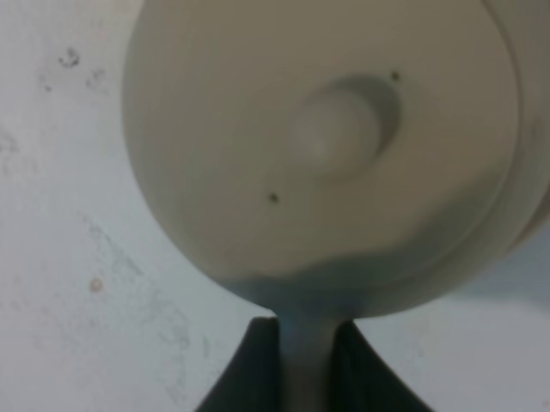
Prompt: The spot at column 74, row 268 is how far from the camera? A rough figure will do.
Response: About 19 cm

Prompt: Hey, which is nearer the camera, the lidded teapot at pixel column 326, row 154 or the spot at column 110, row 76?
Response: The lidded teapot at pixel column 326, row 154

Prompt: What's the straight distance from the lidded teapot at pixel column 326, row 154 over to the spot at column 110, row 76? A rough figure will do.
Response: About 9 cm

Prompt: For the spot at column 244, row 315 and the spot at column 306, row 384, which is farther from the camera?
Response: The spot at column 244, row 315

Prompt: If I'm looking through this camera, how far away is the spot at column 260, row 330? A rough figure will do.
Response: About 11 cm

